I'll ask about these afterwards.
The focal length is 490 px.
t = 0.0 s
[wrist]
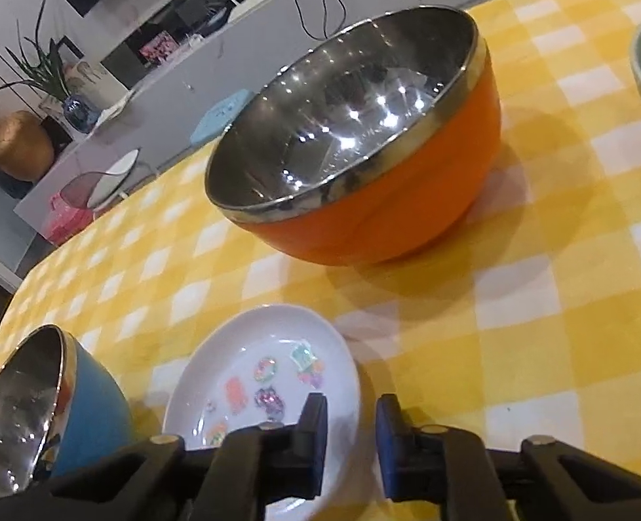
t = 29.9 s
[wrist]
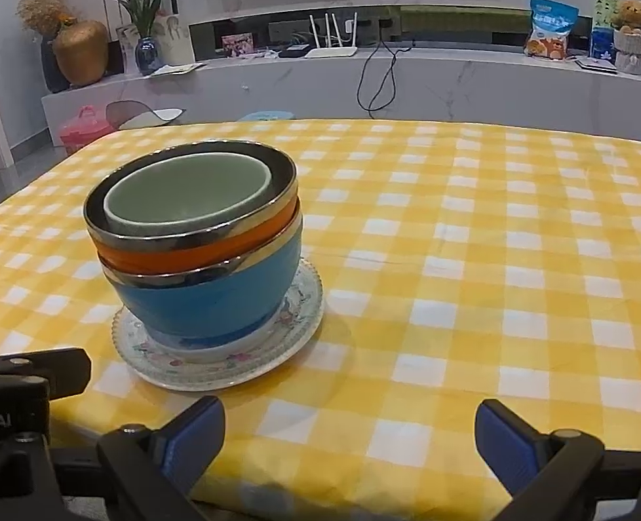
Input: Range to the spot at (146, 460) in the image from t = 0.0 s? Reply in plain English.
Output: Its depth is about 7.9 cm.
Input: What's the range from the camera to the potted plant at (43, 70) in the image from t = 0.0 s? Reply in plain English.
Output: The potted plant at (43, 70) in the image from t = 0.0 s sits about 172.2 cm away.
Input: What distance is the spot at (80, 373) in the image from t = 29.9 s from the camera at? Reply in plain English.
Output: About 16.3 cm from the camera.
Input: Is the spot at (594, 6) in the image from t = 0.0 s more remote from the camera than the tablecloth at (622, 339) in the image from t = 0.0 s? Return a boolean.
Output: true
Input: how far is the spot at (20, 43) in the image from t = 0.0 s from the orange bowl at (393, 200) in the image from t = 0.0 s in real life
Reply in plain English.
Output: Straight line: 226.9 cm.
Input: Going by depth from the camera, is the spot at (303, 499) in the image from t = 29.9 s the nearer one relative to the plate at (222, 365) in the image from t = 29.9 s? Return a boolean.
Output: true
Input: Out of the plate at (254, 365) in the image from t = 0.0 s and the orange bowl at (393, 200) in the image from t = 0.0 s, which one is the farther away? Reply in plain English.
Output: The plate is further.
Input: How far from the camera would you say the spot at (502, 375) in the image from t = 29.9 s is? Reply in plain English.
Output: About 25.1 cm.
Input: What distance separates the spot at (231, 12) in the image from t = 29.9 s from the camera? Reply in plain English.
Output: Depth: 201.5 cm.
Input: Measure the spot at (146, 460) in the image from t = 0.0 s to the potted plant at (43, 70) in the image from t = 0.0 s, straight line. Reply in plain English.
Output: Roughly 216.6 cm in a straight line.
